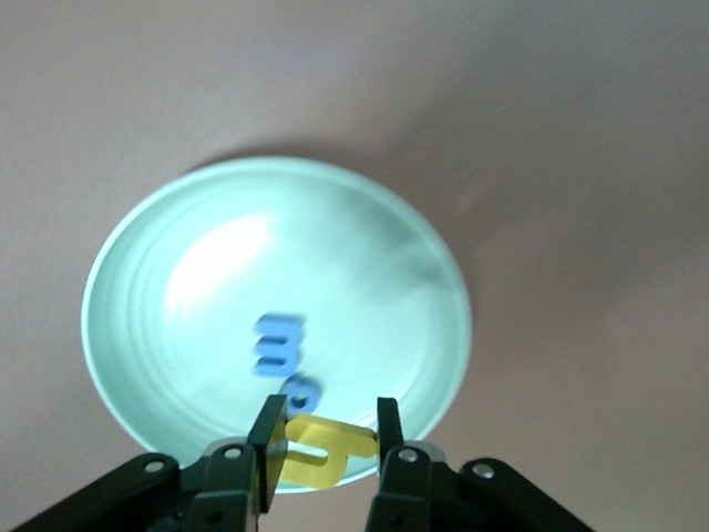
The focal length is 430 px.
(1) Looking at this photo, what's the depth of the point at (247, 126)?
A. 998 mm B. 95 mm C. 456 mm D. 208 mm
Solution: D
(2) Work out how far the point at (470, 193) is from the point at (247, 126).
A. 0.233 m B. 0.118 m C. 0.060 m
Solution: B
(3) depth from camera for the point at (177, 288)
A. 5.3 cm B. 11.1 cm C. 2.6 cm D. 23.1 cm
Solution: D
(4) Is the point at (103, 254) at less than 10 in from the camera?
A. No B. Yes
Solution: B
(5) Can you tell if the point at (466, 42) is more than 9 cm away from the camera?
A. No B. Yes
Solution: B
